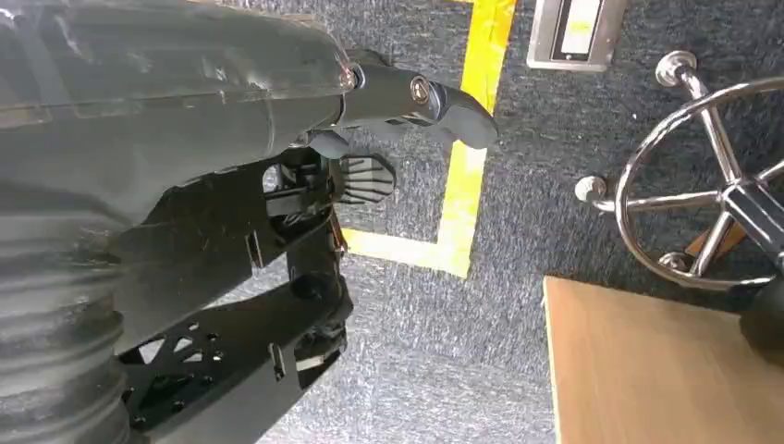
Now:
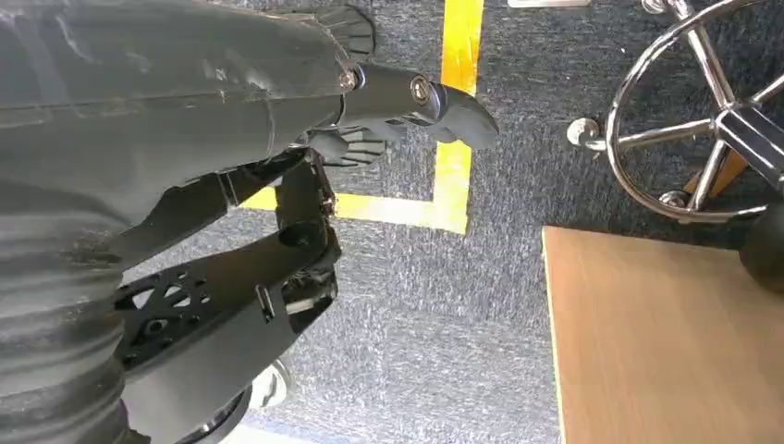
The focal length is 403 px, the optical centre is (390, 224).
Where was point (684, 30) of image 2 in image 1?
[698, 109]
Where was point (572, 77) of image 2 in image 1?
[584, 136]
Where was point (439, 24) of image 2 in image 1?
[458, 76]
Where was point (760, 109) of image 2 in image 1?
[765, 187]
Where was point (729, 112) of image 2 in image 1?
[736, 188]
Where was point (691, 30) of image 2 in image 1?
[704, 109]
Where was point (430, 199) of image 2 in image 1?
[434, 241]
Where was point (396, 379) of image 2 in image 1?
[383, 415]
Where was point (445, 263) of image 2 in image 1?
[443, 303]
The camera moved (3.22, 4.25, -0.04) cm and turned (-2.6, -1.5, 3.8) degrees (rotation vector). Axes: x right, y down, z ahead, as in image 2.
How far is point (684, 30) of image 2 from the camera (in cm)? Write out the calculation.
Same point in image 1: (698, 109)
Lens distortion: small
With the camera's turn undone = (698, 109) rotated by (2.6, 1.5, -3.8) degrees = (711, 65)
Shift in y = 65 − 30 = 35 px
Pixels from centre = 65 − 224 = -159 px
Depth = (focal length × move down − pixels from centre × move ahead) ÷ shift = (403 × 4.25 − (-159) × (-0.04)) ÷ 35 = (1712.75 − 6.36) ÷ 35 = 1706.39 ÷ 35 = 48.8 cm
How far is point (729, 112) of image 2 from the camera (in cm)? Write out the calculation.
Same point in image 1: (736, 188)
Lens distortion: small
With the camera's turn undone = (736, 188) rotated by (2.6, 1.5, -3.8) degrees = (753, 144)
Shift in y = 144 − 112 = 32 px
Pixels from centre = 144 − 224 = -80 px
Depth = (focal length × move down − pixels from centre × move ahead) ÷ shift = (403 × 4.25 − (-80) × (-0.04)) ÷ 32 = (1712.75 − 3.2) ÷ 32 = 1709.55 ÷ 32 = 53.4 cm
